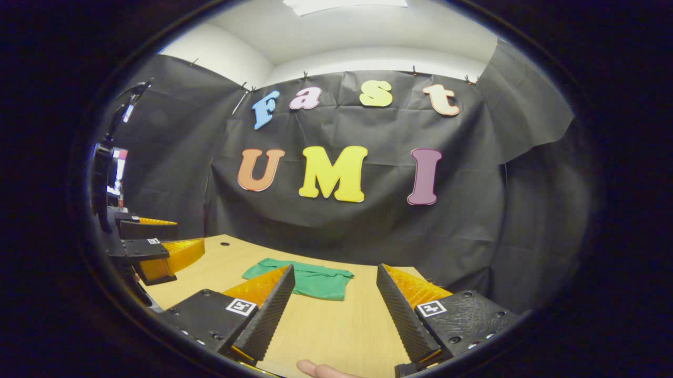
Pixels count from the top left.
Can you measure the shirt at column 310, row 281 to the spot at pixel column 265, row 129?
1093 millimetres
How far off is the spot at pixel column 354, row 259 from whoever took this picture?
827 millimetres
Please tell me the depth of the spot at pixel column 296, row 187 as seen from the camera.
910 millimetres
